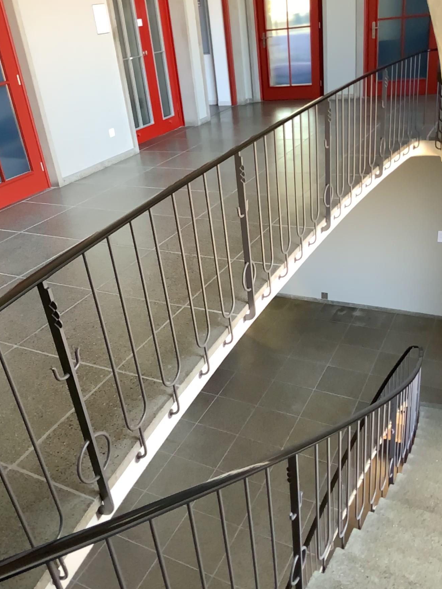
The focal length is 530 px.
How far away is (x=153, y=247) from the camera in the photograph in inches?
89.2

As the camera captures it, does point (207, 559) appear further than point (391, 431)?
No

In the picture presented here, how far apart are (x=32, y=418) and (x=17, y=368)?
0.46 meters

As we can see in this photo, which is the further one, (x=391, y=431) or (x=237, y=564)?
(x=391, y=431)

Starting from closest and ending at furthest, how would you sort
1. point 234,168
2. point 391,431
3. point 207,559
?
1. point 207,559
2. point 234,168
3. point 391,431

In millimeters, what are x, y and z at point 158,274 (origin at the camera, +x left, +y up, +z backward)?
(257, 82, -2207)

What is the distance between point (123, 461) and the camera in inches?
83.7

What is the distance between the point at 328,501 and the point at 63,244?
2.80 metres

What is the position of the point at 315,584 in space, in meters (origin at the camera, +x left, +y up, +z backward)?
(-0.46, -1.42, -2.62)

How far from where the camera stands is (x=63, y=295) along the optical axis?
3255 millimetres

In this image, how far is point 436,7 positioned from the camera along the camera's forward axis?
266 cm

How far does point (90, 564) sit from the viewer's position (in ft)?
6.09

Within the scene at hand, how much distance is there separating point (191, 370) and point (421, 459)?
316cm

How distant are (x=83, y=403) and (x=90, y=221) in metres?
2.66

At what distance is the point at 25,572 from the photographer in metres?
1.69

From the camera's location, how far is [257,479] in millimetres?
2016

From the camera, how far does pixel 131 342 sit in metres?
2.82

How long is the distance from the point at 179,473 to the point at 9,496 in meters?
0.88

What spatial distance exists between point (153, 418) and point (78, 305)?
1048mm

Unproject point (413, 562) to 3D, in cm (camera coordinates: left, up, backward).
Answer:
(-108, -151, -302)

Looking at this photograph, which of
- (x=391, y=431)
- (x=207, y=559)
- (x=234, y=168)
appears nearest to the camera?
(x=207, y=559)

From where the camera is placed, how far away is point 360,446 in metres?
3.21
